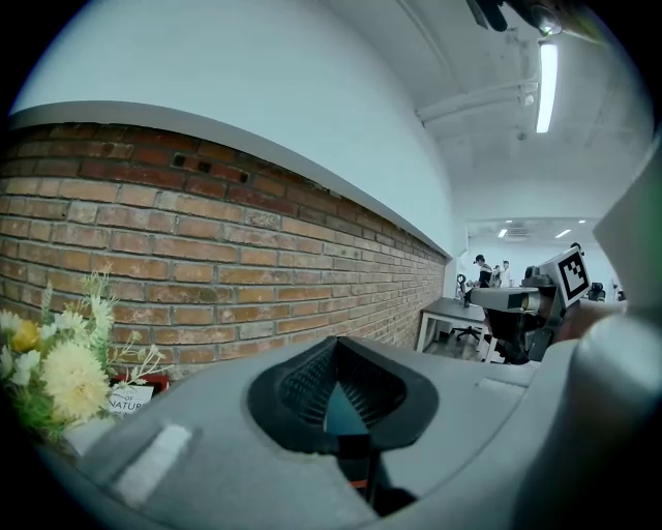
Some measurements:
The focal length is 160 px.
<question>Is the spot at 437,307 set back farther from the camera than the spot at 258,203? Answer yes or no.</question>
<answer>Yes</answer>
<question>So how far is the spot at 206,277 from the spot at 423,274 in inches? Number only.</question>
<answer>68.7</answer>
<question>Which one is farther, camera-wise: the spot at 423,274 or the spot at 206,277?</question>
<answer>spot at 423,274</answer>
<question>The spot at 258,203 is how far from the spot at 374,171 in inches? Number only.</question>
<answer>19.5</answer>
